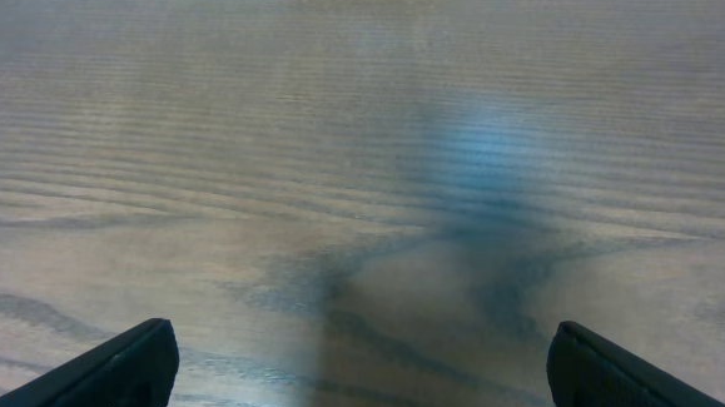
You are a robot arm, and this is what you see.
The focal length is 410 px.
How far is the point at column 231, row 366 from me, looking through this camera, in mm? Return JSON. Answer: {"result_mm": 190}
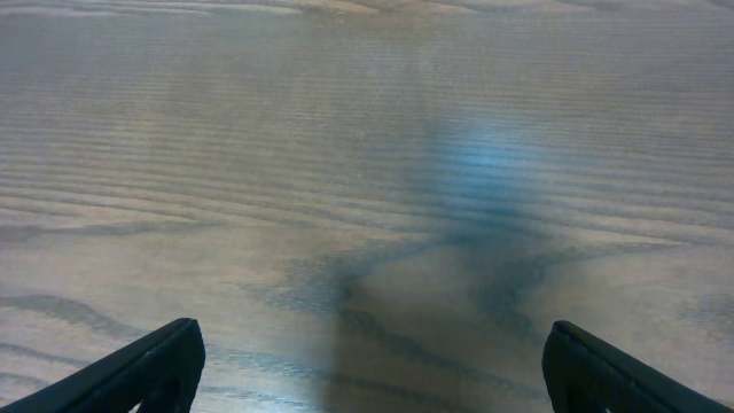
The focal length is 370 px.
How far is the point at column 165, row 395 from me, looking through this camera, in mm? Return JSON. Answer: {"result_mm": 82}
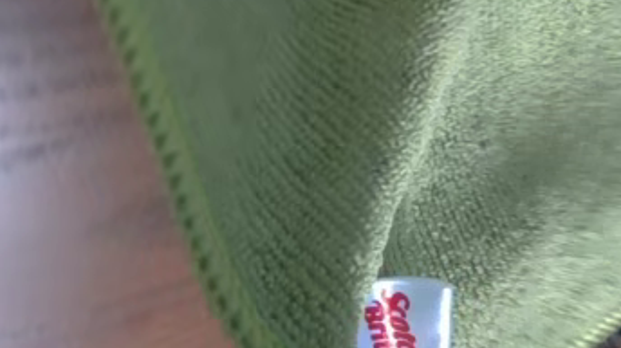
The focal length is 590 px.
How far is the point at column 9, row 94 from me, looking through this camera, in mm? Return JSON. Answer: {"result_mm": 126}
